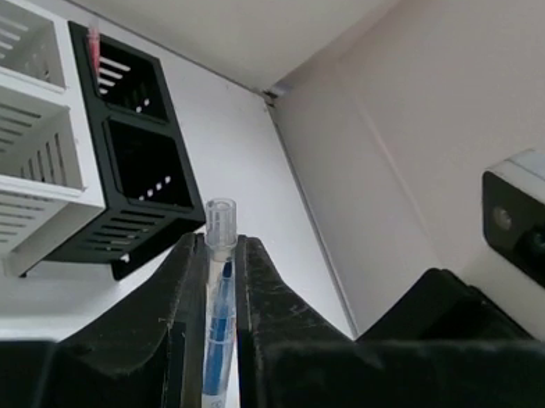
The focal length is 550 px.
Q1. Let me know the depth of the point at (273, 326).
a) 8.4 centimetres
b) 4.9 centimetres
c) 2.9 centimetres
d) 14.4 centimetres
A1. a) 8.4 centimetres

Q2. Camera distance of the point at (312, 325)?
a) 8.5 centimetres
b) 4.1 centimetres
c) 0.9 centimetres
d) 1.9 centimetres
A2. a) 8.5 centimetres

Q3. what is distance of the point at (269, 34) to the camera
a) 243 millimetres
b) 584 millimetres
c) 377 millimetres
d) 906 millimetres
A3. d) 906 millimetres

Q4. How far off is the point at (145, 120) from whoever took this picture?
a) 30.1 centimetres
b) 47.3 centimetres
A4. b) 47.3 centimetres

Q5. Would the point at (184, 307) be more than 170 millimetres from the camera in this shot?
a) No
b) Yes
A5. a) No

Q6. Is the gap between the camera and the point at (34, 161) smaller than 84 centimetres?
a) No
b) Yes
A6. b) Yes

